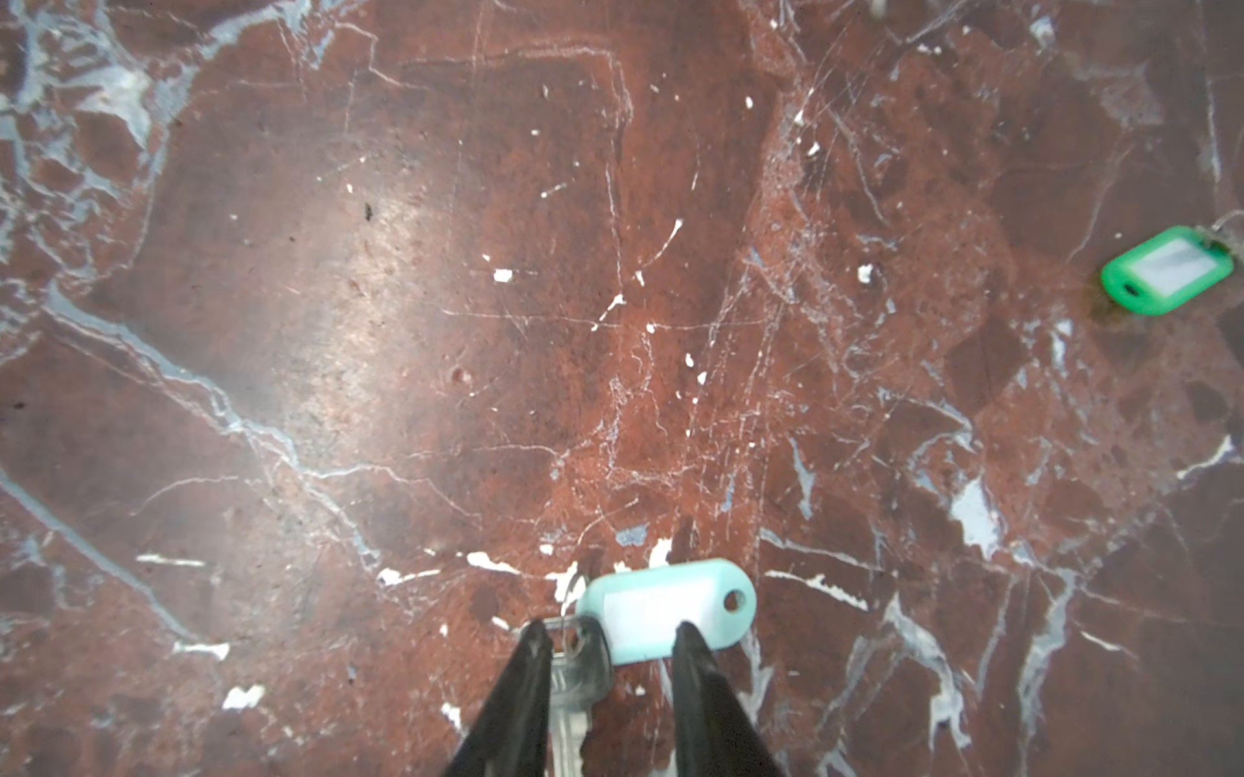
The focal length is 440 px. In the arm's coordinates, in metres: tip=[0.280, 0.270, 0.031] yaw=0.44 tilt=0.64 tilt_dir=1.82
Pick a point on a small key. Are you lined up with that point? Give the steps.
Small key: at (580, 673)
Where the gripper would land, going straight down: (589, 609)
Offset right in the picture: about -0.003 m
Offset up in the picture: about -0.015 m
Picture right, in the arm's axes = (cos(yaw), sin(yaw)) = (cos(0.44), sin(0.44)) = (0.905, 0.426)
Picture up, in the arm's axes = (-sin(yaw), cos(yaw)) = (-0.426, 0.905)
Move = offset right * picture right + offset up * picture up = -0.003 * (0.905, 0.426) + (-0.015) * (-0.426, 0.905) = (0.004, -0.015) m
New position = tip + move = (0.280, 0.270) + (0.004, -0.015) = (0.284, 0.255) m
Length of the move = sqrt(0.004^2 + (-0.015)^2) = 0.016 m
Lined up (within 0.02 m)? 0.016 < 0.02, so yes
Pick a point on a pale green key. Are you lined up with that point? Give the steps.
Pale green key: at (641, 603)
Where the gripper would land, going straight down: (589, 609)
Offset right in the picture: about 0.013 m
Offset up in the picture: about 0.000 m
Picture right, in the arm's axes = (cos(yaw), sin(yaw)) = (cos(0.44), sin(0.44)) = (0.905, 0.426)
Picture up, in the arm's axes = (-sin(yaw), cos(yaw)) = (-0.426, 0.905)
Move = offset right * picture right + offset up * picture up = 0.013 * (0.905, 0.426) + 0.000 * (-0.426, 0.905) = (0.012, 0.006) m
New position = tip + move = (0.280, 0.270) + (0.012, 0.006) = (0.292, 0.276) m
Length of the move = sqrt(0.012^2 + 0.006^2) = 0.013 m
Lined up (within 0.02 m)? 0.013 < 0.02, so yes
